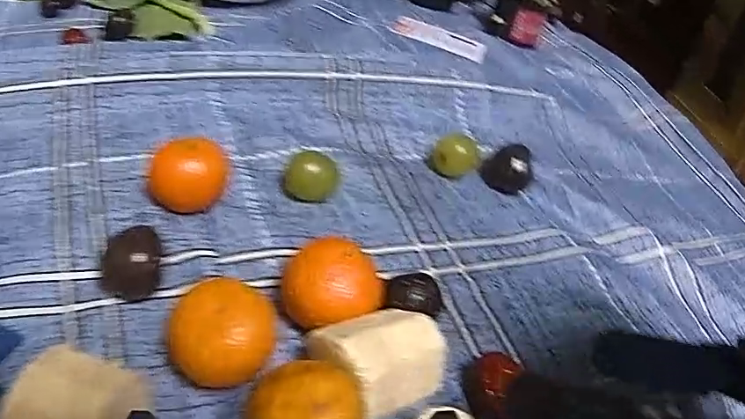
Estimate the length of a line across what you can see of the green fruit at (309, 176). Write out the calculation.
Actual span ≈ 2.5 cm
Opposite edges: (285, 168), (337, 186)
Span in the image = √((337 − 285)² + (186 − 168)²) = 55 px
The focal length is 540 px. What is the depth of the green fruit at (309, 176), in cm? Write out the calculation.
Depth = focal length × actual span ÷ span in the image = 540 × 2.5 ÷ 55 = 24.5 cm
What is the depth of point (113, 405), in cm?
13.4
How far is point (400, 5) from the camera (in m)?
0.49
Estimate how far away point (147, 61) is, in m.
0.31
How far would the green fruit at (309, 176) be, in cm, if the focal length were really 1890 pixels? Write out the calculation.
Depth = focal length × actual span ÷ span in the image = 1890 × 2.5 ÷ 55 = 85.9 cm
